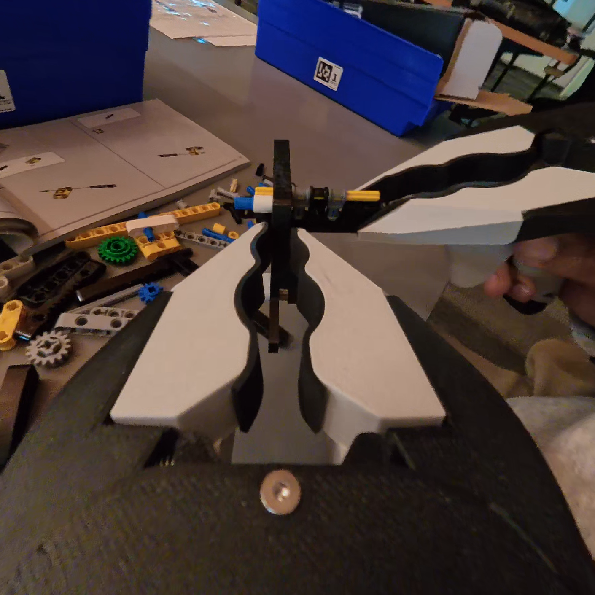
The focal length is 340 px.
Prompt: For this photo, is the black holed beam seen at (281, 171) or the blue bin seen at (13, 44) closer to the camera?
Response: black holed beam

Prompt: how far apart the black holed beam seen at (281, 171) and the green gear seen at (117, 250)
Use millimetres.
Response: 116

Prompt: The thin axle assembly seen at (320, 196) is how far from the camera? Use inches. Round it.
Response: 6

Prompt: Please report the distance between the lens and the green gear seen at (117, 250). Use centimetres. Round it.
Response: 20

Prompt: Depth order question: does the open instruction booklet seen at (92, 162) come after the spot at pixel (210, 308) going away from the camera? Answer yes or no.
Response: Yes

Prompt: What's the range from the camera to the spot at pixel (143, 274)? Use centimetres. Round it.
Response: 19

